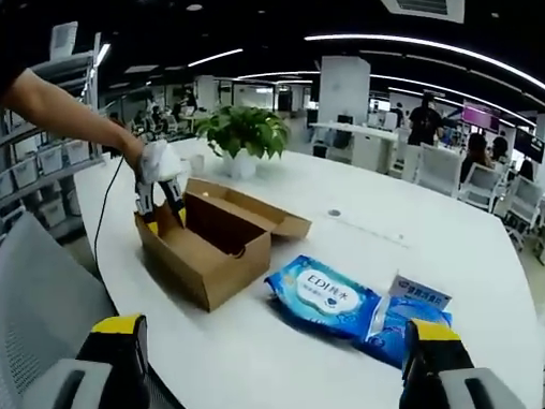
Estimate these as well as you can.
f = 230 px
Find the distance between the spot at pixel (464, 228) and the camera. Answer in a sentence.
The spot at pixel (464, 228) appears at a camera distance of 59 cm.

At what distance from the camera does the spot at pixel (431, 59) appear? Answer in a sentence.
Along the camera's viewing axis, the spot at pixel (431, 59) is 334 cm out.

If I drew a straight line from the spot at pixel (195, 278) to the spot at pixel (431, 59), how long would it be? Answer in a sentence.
Going straight from the spot at pixel (195, 278) to the spot at pixel (431, 59) covers 581 cm.

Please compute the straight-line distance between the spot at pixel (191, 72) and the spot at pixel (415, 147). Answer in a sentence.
The 3D distance between the spot at pixel (191, 72) and the spot at pixel (415, 147) comes to 585 cm.

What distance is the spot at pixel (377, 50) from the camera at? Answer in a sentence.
The distance from the camera to the spot at pixel (377, 50) is 402 cm.

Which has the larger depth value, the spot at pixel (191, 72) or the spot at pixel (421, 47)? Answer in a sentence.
In this photo, of the spot at pixel (191, 72) and the spot at pixel (421, 47), the more distant one is the spot at pixel (191, 72).

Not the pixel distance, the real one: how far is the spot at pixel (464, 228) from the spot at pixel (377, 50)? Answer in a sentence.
The actual distance between the spot at pixel (464, 228) and the spot at pixel (377, 50) is close to 536 cm.

